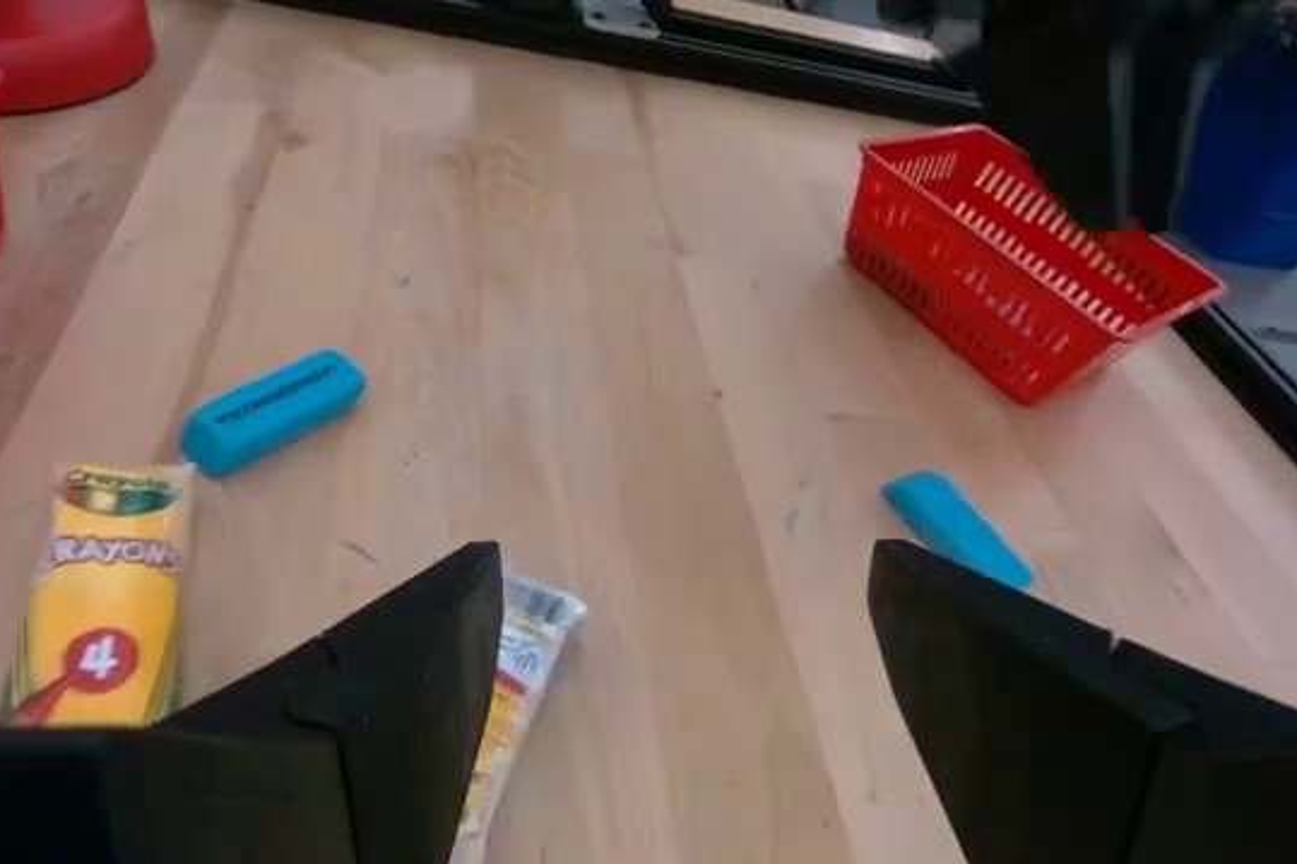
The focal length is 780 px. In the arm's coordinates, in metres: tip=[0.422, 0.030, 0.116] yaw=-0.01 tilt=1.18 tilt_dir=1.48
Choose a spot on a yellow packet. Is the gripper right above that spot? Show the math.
Yellow packet: pixel (95, 663)
Where the gripper would land: (564, 858)
Gap right in the picture ≈ -0.112 m
Gap up in the picture ≈ 0.025 m
Picture right, in the arm's axes = (cos(yaw), sin(yaw)) = (cos(-0.01), sin(-0.01)) = (1.000, -0.010)
Picture up, in the arm's axes = (-sin(yaw), cos(yaw)) = (0.010, 1.000)
Move = gap right × picture right + gap up × picture up = -0.112 × (1.000, -0.010) + 0.025 × (0.010, 1.000) = (-0.112, 0.026) m
New position = tip + move = (0.422, 0.030) + (-0.112, 0.026) = (0.310, 0.056) m
Distance to move = √((-0.112)² + 0.026²) = 0.115 m
Lined up (within 0.02 m)? 0.115 ≥ 0.02, so no
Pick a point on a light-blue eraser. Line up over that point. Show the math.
Light-blue eraser: pixel (256, 419)
Where the gripper would land: (564, 858)
Gap right in the picture ≈ -0.105 m
Gap up in the picture ≈ 0.113 m
Picture right, in the arm's axes = (cos(yaw), sin(yaw)) = (cos(-0.01), sin(-0.01)) = (1.000, -0.010)
Picture up, in the arm's axes = (-sin(yaw), cos(yaw)) = (0.010, 1.000)
Move = gap right × picture right + gap up × picture up = -0.105 × (1.000, -0.010) + 0.113 × (0.010, 1.000) = (-0.104, 0.114) m
New position = tip + move = (0.422, 0.030) + (-0.104, 0.114) = (0.318, 0.144) m
Distance to move = √((-0.104)² + 0.114²) = 0.154 m
Already lined up (within 0.02 m)? 0.154 ≥ 0.02, so no
